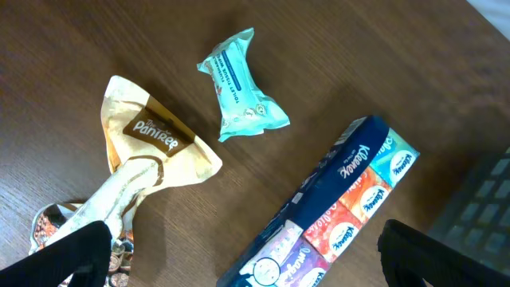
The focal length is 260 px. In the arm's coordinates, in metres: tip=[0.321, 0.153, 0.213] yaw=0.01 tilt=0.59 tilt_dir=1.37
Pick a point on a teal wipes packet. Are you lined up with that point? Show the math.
Teal wipes packet: pixel (241, 86)
Where the gripper would land: (229, 193)
Gap right in the image ≈ 0.010 m
Gap up in the image ≈ 0.118 m
Image right, in the arm's axes = (cos(yaw), sin(yaw)) = (cos(0.01), sin(0.01)) = (1.000, 0.010)
Image up, in the arm's axes = (-sin(yaw), cos(yaw)) = (-0.010, 1.000)
Move = gap right × image right + gap up × image up = 0.010 × (1.000, 0.010) + 0.118 × (-0.010, 1.000) = (0.009, 0.118) m
Target = tip + move = (0.321, 0.153) + (0.009, 0.118) = (0.330, 0.271) m
Distance to move = √(0.009² + 0.118²) = 0.118 m
Lined up (within 0.02 m)? 0.118 ≥ 0.02, so no
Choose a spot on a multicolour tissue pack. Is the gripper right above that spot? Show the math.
Multicolour tissue pack: pixel (335, 208)
Where the gripper would land: (229, 193)
Gap right in the image ≈ 0.110 m
Gap up in the image ≈ -0.012 m
Image right, in the arm's axes = (cos(yaw), sin(yaw)) = (cos(0.01), sin(0.01)) = (1.000, 0.010)
Image up, in the arm's axes = (-sin(yaw), cos(yaw)) = (-0.010, 1.000)
Move = gap right × image right + gap up × image up = 0.110 × (1.000, 0.010) + (-0.012) × (-0.010, 1.000) = (0.110, -0.011) m
Target = tip + move = (0.321, 0.153) + (0.110, -0.011) = (0.431, 0.142) m
Distance to move = √(0.110² + (-0.011)²) = 0.111 m
Lined up (within 0.02 m)? 0.111 ≥ 0.02, so no
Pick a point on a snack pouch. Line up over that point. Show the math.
Snack pouch: pixel (48, 231)
Where the gripper would land: (229, 193)
Gap right in the image ≈ -0.193 m
Gap up in the image ≈ -0.039 m
Image right, in the arm's axes = (cos(yaw), sin(yaw)) = (cos(0.01), sin(0.01)) = (1.000, 0.010)
Image up, in the arm's axes = (-sin(yaw), cos(yaw)) = (-0.010, 1.000)
Move = gap right × image right + gap up × image up = -0.193 × (1.000, 0.010) + (-0.039) × (-0.010, 1.000) = (-0.193, -0.041) m
Target = tip + move = (0.321, 0.153) + (-0.193, -0.041) = (0.128, 0.112) m
Distance to move = √((-0.193)² + (-0.041)²) = 0.197 m
Lined up before the move (within 0.02 m)? 0.197 ≥ 0.02, so no
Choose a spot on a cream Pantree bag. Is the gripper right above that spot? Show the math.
Cream Pantree bag: pixel (147, 143)
Where the gripper would land: (229, 193)
Gap right in the image ≈ -0.087 m
Gap up in the image ≈ 0.054 m
Image right, in the arm's axes = (cos(yaw), sin(yaw)) = (cos(0.01), sin(0.01)) = (1.000, 0.010)
Image up, in the arm's axes = (-sin(yaw), cos(yaw)) = (-0.010, 1.000)
Move = gap right × image right + gap up × image up = -0.087 × (1.000, 0.010) + 0.054 × (-0.010, 1.000) = (-0.088, 0.053) m
Target = tip + move = (0.321, 0.153) + (-0.088, 0.053) = (0.233, 0.206) m
Distance to move = √((-0.088)² + 0.053²) = 0.103 m
Lined up (within 0.02 m)? 0.103 ≥ 0.02, so no
